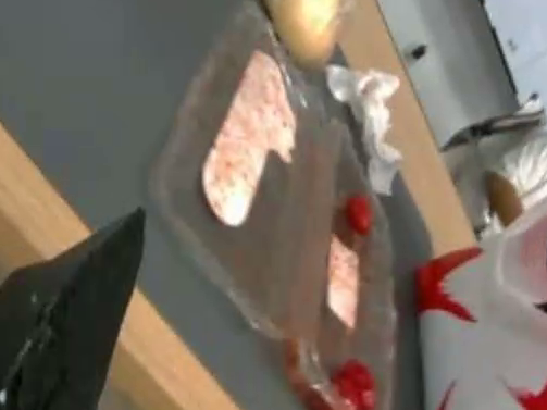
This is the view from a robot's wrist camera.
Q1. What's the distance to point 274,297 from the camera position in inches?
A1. 13.2

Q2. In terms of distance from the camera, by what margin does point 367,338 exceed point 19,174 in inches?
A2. 7.6

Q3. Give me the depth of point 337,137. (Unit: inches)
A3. 18.7

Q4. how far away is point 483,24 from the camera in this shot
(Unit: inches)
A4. 116.4

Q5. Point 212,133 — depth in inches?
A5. 13.2

